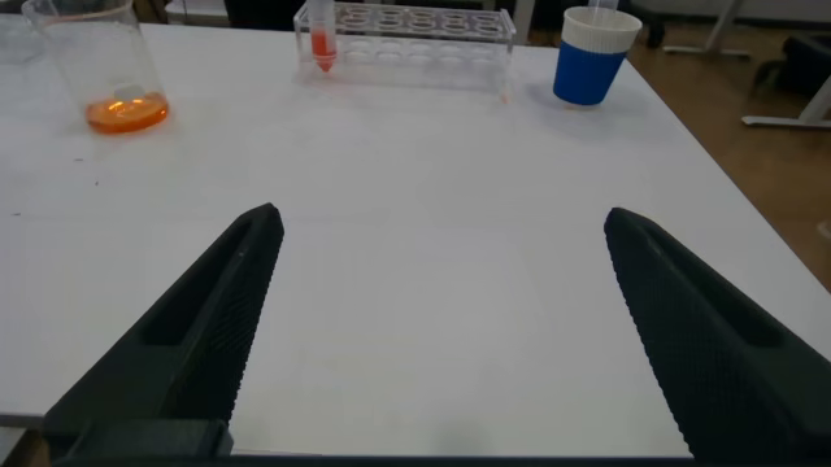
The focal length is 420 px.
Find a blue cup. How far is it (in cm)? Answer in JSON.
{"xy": [601, 30], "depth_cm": 41.2}
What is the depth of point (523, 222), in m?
0.34
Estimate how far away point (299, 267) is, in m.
0.30
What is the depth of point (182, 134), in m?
0.41
